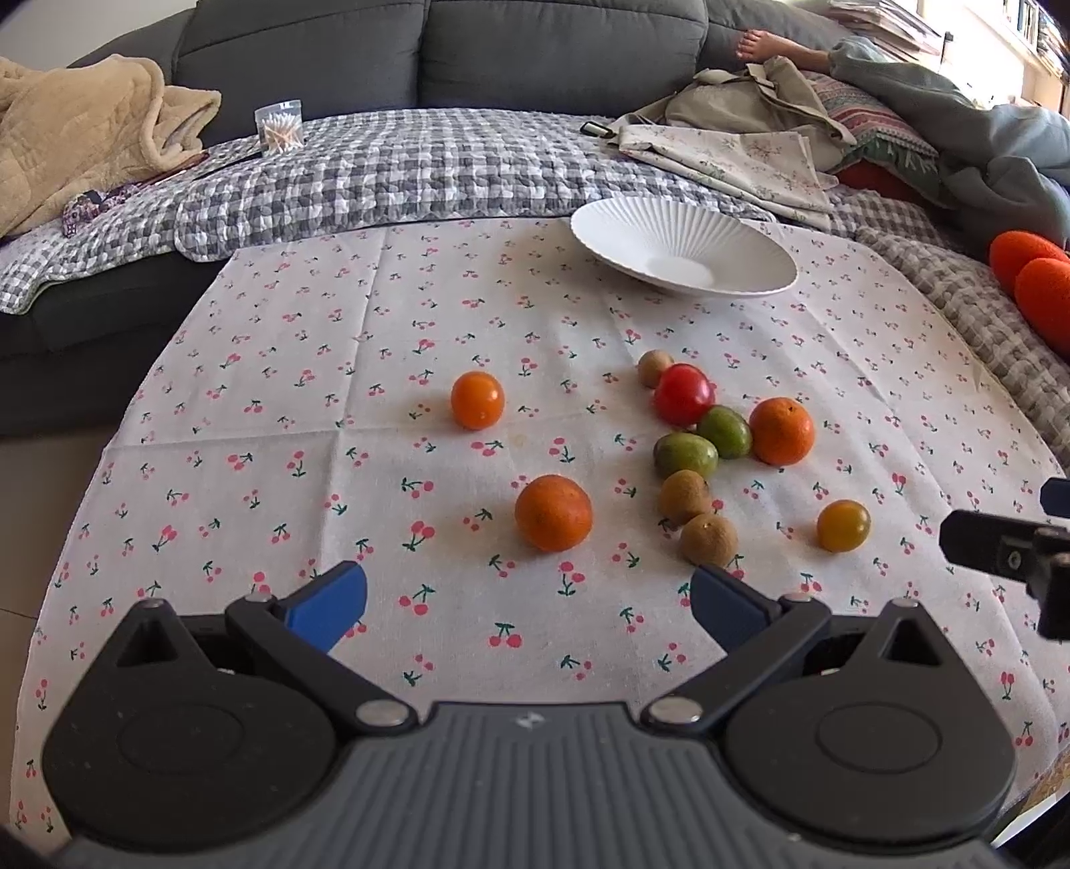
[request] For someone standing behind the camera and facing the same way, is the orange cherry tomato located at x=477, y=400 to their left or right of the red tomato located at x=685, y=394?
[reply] left
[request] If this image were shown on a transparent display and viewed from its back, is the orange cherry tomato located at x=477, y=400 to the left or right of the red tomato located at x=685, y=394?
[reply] right
